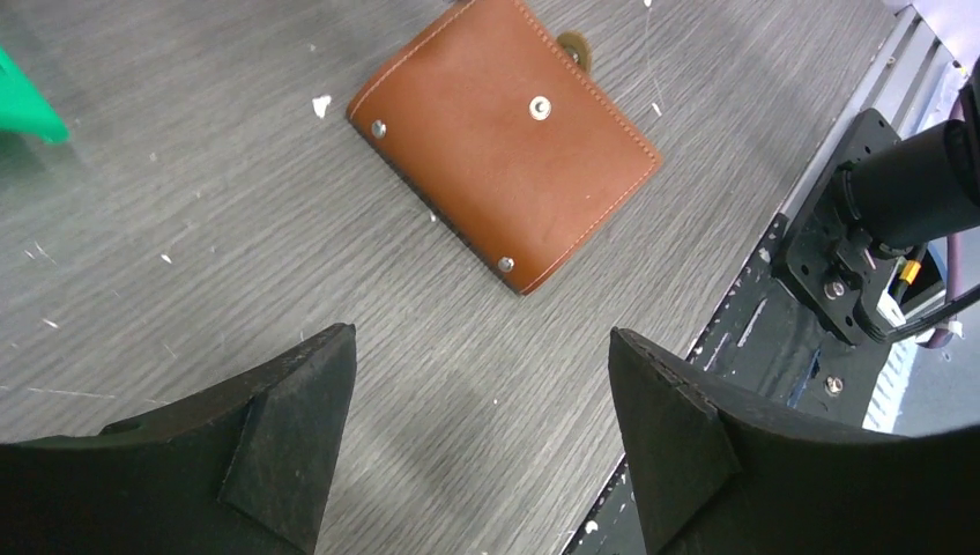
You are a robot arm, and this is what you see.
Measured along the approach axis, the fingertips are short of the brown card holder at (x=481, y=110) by 9.6 cm.
